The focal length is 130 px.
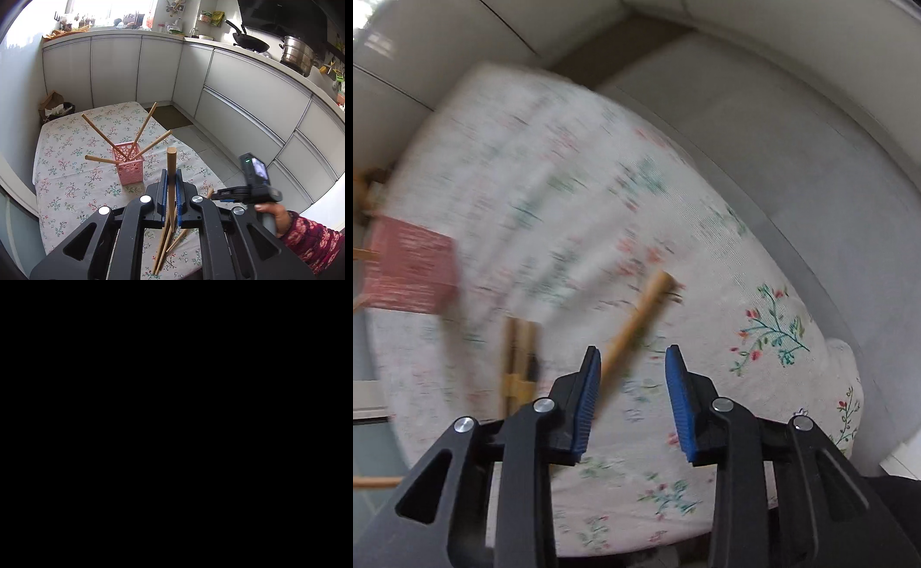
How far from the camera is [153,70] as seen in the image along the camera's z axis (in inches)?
41.73

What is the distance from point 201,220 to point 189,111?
1200 mm

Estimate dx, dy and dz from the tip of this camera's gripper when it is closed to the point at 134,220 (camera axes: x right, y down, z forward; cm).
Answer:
(-2.0, 0.8, -7.0)

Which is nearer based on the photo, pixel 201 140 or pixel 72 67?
pixel 72 67

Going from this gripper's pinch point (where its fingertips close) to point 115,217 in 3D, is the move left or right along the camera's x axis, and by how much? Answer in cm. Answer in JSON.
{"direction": "left", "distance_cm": 3.5}

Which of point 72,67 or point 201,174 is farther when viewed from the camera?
point 72,67

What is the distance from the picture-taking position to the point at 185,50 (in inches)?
39.65

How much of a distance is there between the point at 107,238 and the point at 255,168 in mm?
262

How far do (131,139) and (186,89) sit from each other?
33.66 inches

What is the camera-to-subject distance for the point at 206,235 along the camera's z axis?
0.05 metres

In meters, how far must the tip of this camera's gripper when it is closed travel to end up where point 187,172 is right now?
0.32

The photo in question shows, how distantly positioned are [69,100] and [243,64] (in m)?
1.28

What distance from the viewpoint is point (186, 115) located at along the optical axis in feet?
4.26

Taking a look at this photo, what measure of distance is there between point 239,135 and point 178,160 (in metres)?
0.56

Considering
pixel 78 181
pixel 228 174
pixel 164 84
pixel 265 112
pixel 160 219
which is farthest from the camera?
pixel 164 84

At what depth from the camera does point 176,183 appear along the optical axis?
3.99 inches

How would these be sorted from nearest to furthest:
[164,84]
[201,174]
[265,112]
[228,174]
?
[201,174]
[265,112]
[228,174]
[164,84]

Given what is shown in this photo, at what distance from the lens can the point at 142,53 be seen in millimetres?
898

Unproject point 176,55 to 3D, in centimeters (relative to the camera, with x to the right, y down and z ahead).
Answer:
(3.9, -80.0, 105.7)

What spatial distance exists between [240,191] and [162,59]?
117.6 centimetres

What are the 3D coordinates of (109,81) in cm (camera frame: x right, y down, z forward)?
(-51.4, -48.4, 90.6)

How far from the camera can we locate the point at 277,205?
161mm

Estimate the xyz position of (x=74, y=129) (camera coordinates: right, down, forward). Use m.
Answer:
(-0.445, -0.052, 0.479)

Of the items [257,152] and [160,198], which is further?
[257,152]

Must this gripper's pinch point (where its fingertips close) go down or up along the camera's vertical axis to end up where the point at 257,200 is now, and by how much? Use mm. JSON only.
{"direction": "down", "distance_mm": 71}

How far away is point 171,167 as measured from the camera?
108 millimetres

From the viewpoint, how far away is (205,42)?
0.78 meters
